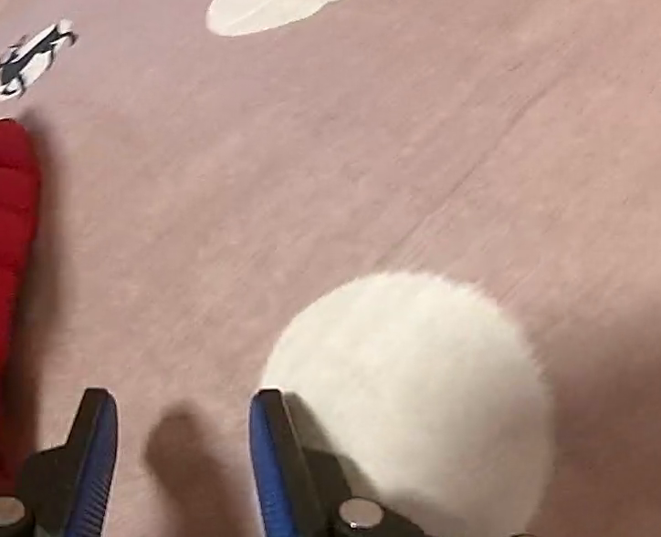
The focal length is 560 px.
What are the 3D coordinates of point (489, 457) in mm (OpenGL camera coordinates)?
(33, -36, -103)

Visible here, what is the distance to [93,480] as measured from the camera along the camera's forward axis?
85 mm

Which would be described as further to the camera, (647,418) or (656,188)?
(656,188)

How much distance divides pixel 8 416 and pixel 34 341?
0.089 feet

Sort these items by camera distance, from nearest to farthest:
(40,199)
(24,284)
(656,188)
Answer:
(656,188)
(24,284)
(40,199)

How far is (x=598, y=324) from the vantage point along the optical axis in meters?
0.106

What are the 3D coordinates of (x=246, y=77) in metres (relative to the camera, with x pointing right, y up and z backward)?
(-0.028, 0.069, -0.192)

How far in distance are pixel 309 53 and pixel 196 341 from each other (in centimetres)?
10.7

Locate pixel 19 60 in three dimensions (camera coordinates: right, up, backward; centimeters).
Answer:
(-19.9, 14.1, -31.1)

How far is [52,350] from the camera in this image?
0.522ft

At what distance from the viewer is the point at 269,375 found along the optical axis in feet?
0.423

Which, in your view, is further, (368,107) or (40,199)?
(40,199)

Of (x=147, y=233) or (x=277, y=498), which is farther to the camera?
(x=147, y=233)

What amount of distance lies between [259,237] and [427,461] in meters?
0.076

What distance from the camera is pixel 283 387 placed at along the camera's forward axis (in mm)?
126

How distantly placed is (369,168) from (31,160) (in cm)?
15.4

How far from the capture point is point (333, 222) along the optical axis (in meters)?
0.145

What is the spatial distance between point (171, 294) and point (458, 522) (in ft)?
0.322

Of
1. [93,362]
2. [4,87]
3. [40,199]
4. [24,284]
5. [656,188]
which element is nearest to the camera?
[656,188]

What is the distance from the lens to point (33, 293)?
178 millimetres

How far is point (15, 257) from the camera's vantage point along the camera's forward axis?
176mm

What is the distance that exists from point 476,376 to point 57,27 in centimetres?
33.8

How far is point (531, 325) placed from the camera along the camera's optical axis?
0.368 ft
